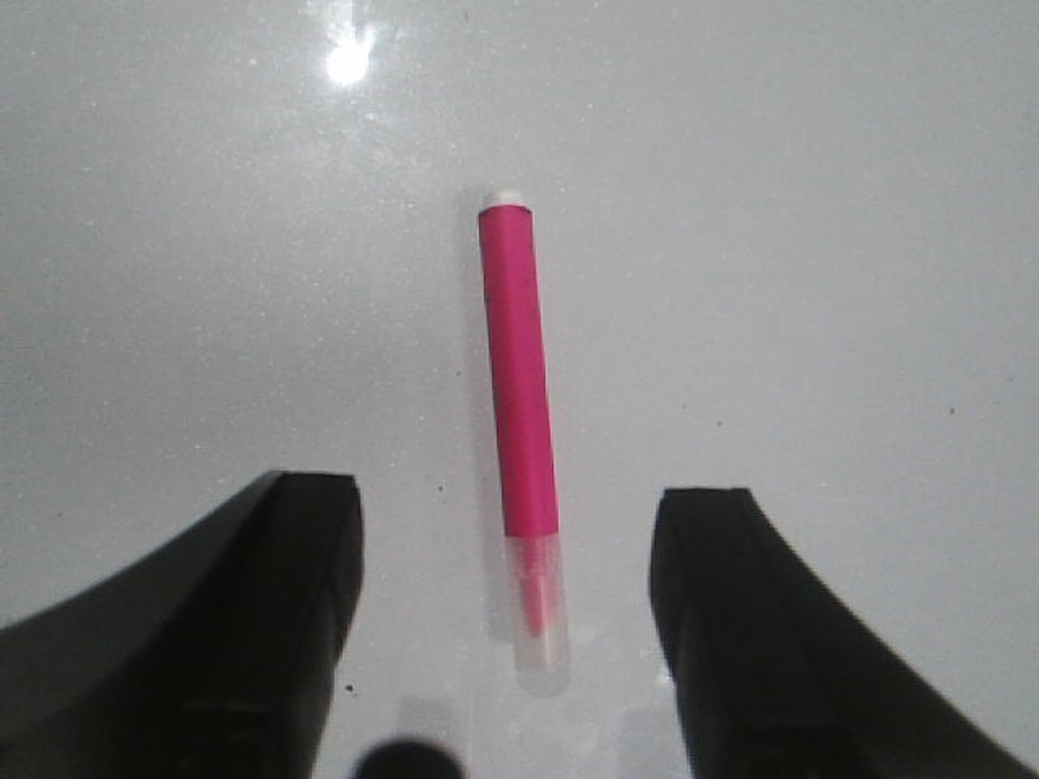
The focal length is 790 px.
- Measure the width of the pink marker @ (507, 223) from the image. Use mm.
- 14 millimetres
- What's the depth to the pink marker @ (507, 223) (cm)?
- 22 centimetres
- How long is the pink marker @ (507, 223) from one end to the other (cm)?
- 14 centimetres
